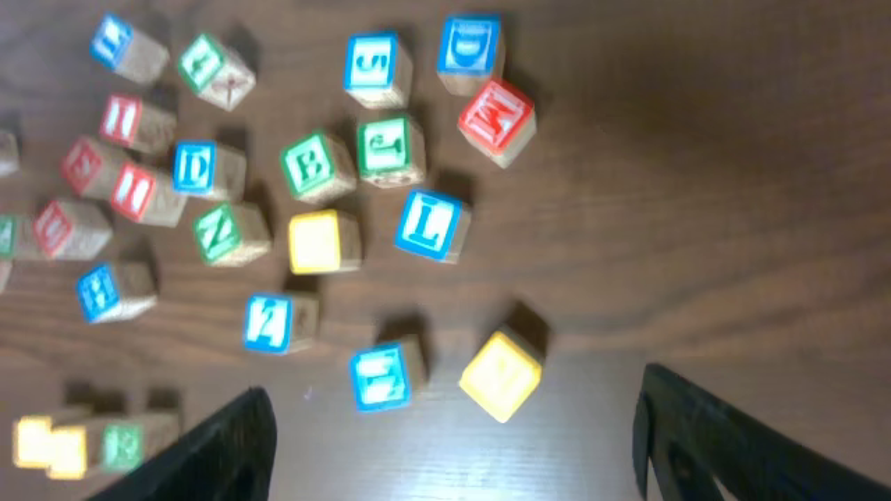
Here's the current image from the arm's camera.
the yellow block at (503, 373) grasp width:
0.031 metres
distance camera to the green-lettered cube at (391, 138):
0.248 metres
